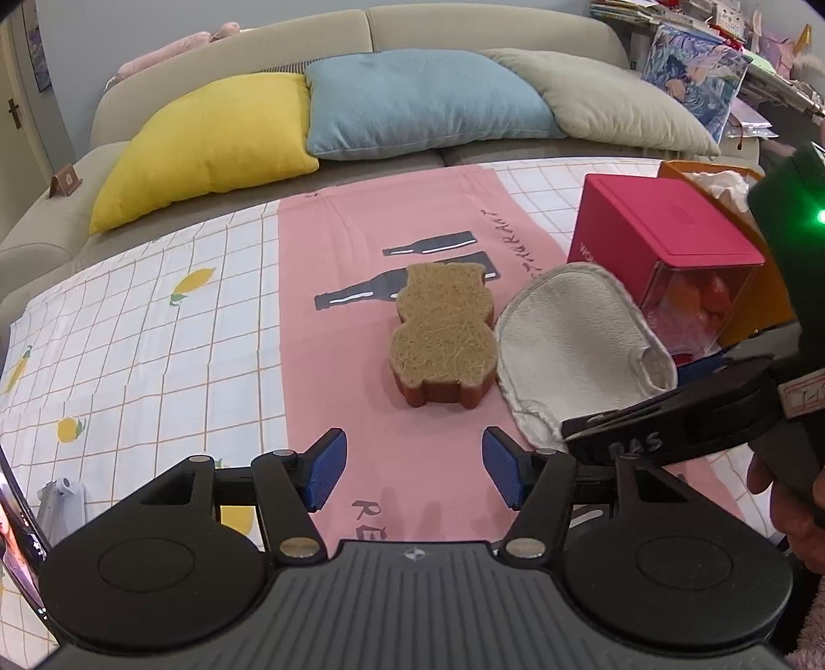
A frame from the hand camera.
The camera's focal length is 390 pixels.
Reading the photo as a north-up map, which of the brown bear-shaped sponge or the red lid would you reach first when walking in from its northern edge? the red lid
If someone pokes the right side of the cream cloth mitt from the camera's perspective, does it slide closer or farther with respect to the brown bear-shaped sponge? closer
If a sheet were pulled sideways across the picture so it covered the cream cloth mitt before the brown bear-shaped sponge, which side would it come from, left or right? right
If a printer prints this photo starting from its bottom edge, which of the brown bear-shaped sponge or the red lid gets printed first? the brown bear-shaped sponge
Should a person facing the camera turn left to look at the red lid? yes
